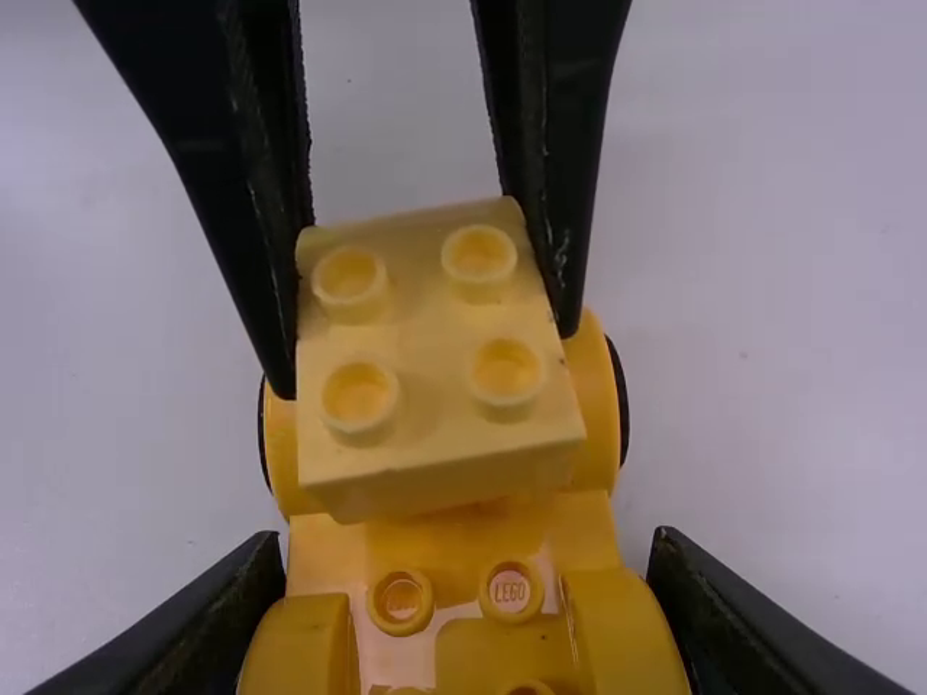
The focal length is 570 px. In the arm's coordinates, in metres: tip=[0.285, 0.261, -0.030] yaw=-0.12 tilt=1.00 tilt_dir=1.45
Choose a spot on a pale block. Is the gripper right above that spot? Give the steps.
Pale block: at (435, 349)
Spot straight below the gripper: (469, 562)
Gap right in the image ≈ -0.003 m
Gap up in the image ≈ 0.020 m
Image right, in the arm's axes = (cos(yaw), sin(yaw)) = (cos(-0.12), sin(-0.12)) = (0.993, -0.120)
Image up, in the arm's axes = (-sin(yaw), cos(yaw)) = (0.120, 0.993)
Move = gap right · image right + gap up · image up = -0.003 · (0.993, -0.120) + 0.020 · (0.120, 0.993) = (-0.001, 0.020) m
Target = tip + move = (0.285, 0.261) + (-0.001, 0.020) = (0.284, 0.281) m
Distance to move = √((-0.001)² + 0.020²) = 0.02002 m
Lined up (within 0.02 m)? 0.02002 ≥ 0.02, so no
